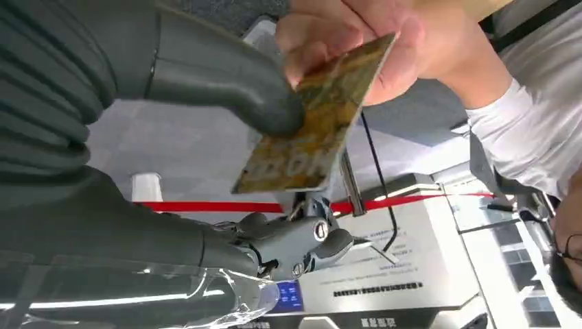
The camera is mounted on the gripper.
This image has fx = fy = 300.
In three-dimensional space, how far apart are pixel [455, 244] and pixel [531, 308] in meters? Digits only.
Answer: 1.31
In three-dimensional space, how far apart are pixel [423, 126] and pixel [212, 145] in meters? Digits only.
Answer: 2.25
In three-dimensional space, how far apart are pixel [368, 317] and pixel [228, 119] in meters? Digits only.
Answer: 4.47
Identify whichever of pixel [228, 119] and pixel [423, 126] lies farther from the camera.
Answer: pixel [423, 126]
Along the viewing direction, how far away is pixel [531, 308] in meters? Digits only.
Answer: 4.46
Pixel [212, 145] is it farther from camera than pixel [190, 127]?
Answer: yes
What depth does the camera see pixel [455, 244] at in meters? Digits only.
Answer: 5.04
